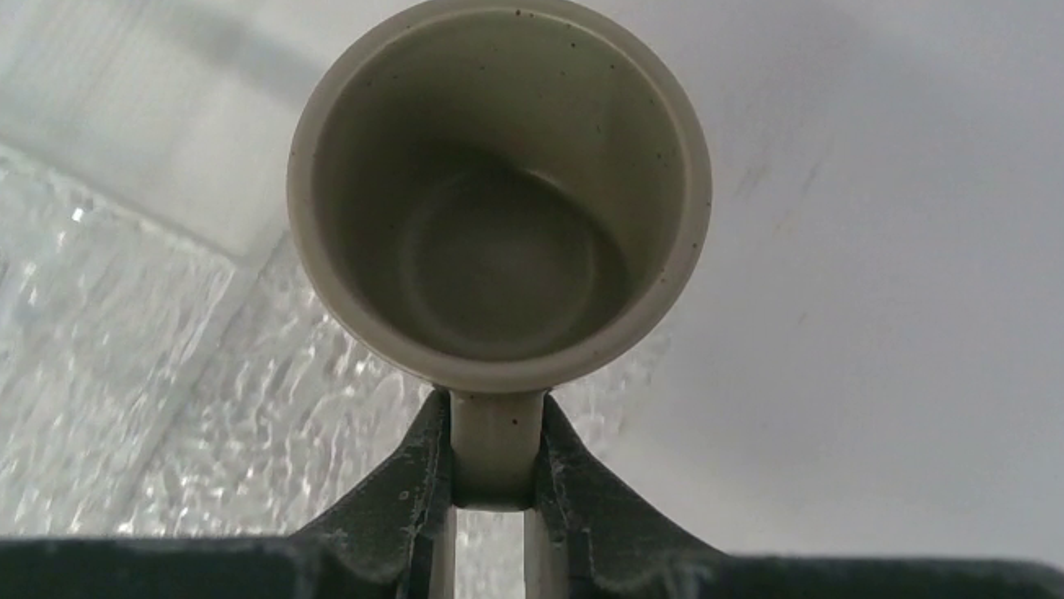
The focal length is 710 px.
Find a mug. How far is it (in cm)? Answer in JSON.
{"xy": [500, 195], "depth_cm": 14.6}
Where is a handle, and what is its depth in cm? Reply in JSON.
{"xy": [495, 421], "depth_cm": 11.3}
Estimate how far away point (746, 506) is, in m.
0.21
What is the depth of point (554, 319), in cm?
14.3
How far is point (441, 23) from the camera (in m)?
0.11
